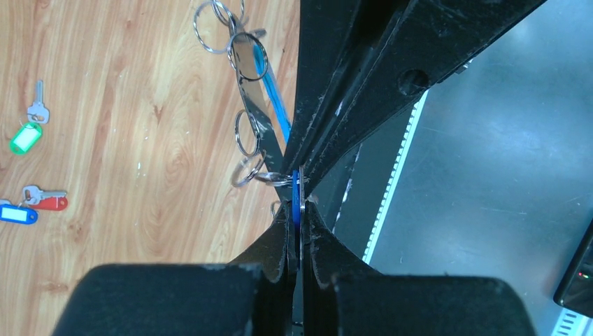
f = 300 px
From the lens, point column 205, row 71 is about 38.5 centimeters away.
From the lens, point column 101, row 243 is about 40.8 centimeters away.
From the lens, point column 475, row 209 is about 44.1 centimeters away.
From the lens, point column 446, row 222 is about 44.1 centimeters away.
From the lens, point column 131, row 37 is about 37.2 centimeters away.
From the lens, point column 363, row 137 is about 11.1 centimeters away.
